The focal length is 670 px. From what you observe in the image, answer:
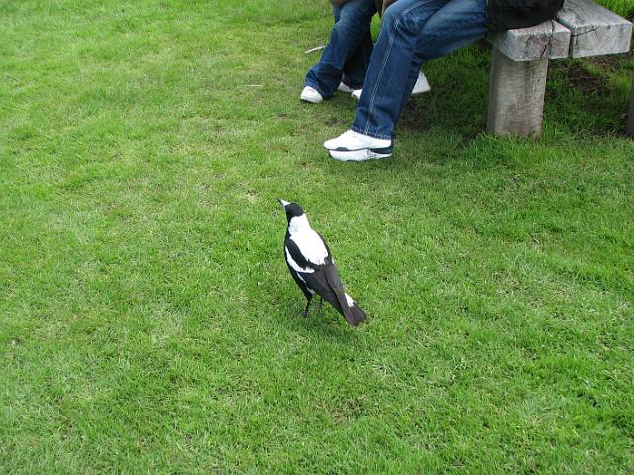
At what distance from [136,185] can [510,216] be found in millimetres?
2172

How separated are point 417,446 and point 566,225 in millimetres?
1609

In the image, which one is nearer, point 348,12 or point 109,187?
point 109,187

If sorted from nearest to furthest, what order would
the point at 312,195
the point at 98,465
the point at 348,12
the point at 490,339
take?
the point at 98,465 → the point at 490,339 → the point at 312,195 → the point at 348,12

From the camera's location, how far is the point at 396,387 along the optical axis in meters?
2.59

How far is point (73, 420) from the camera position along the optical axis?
2.50 metres

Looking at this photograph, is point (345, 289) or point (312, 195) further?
point (312, 195)

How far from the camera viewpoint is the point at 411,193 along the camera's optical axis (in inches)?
148

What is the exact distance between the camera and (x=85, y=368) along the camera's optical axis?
2.73m

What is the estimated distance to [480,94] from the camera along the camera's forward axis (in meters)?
4.77

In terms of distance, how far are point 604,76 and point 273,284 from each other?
3104mm

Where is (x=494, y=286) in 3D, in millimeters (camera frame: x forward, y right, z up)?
(3047, 812, -222)

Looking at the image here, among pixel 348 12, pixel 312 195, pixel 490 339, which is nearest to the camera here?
pixel 490 339

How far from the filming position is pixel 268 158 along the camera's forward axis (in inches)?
166

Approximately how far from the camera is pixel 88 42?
619cm

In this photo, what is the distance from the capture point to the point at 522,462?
7.38ft

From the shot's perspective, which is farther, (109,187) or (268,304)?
(109,187)

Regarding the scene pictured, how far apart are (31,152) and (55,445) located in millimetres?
2589

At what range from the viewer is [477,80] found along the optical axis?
4.94 m

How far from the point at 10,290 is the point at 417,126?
274cm

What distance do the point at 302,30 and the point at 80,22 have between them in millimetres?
2258

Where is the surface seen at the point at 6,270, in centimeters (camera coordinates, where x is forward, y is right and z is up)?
(332, -155, -16)

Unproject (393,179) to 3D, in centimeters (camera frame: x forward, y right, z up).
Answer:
(389, 45, 34)
